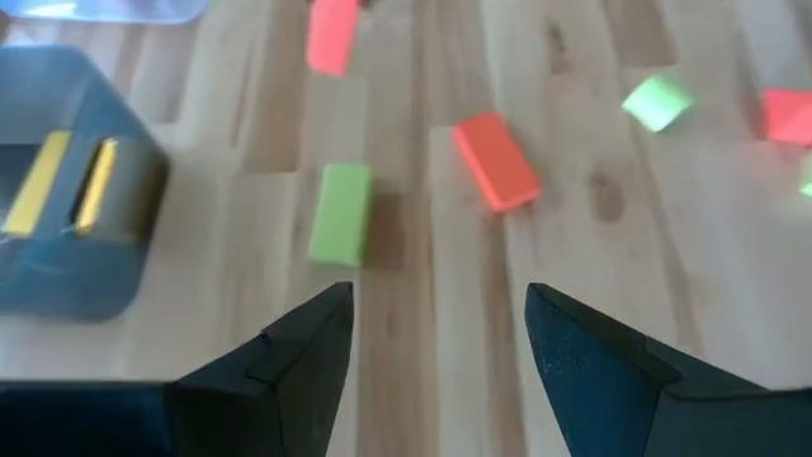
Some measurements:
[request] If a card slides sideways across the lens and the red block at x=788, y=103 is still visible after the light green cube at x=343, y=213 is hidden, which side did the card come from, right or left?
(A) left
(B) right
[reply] (A)
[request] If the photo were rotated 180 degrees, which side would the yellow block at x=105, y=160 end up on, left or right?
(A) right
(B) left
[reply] (A)
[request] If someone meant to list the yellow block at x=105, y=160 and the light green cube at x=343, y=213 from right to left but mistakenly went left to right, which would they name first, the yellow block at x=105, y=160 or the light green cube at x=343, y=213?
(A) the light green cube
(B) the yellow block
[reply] (B)
